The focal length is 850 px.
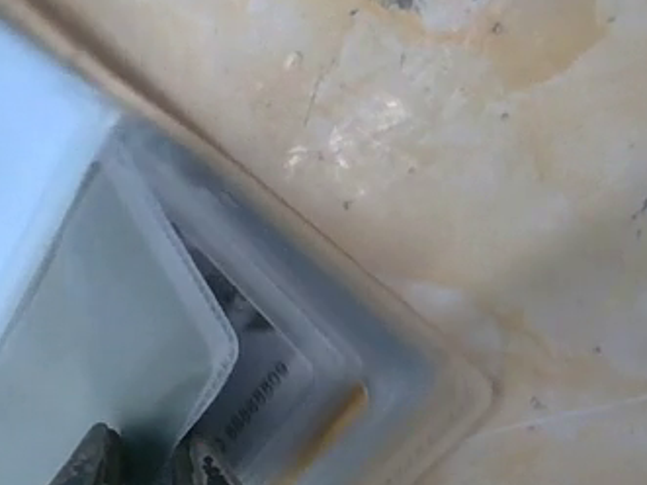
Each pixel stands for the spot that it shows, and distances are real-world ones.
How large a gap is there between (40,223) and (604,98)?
4.13 inches

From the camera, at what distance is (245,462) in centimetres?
13.6

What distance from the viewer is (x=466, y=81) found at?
0.486 feet

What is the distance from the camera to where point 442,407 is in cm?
15.8

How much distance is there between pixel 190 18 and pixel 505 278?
7.5 cm

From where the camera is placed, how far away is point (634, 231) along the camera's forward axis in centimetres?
14.4

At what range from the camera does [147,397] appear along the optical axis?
13.7cm

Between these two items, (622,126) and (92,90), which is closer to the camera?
(622,126)

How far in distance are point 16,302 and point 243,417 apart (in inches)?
2.56

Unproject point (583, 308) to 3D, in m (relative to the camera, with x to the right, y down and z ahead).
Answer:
(0.042, 0.011, 0.148)

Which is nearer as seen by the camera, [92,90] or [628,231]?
[628,231]

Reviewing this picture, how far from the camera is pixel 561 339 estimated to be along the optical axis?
0.492 ft

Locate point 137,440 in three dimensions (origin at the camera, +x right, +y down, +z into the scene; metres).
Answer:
(-0.031, 0.033, 0.137)

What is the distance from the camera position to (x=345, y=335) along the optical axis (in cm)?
14.7

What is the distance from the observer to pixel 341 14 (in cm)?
15.3

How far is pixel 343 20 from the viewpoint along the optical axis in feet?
0.50

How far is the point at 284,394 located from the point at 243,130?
0.176ft

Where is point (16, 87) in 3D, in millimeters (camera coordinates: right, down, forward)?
(-62, -31, 165)

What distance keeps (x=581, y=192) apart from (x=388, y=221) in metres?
0.03

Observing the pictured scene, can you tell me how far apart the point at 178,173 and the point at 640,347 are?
0.273ft
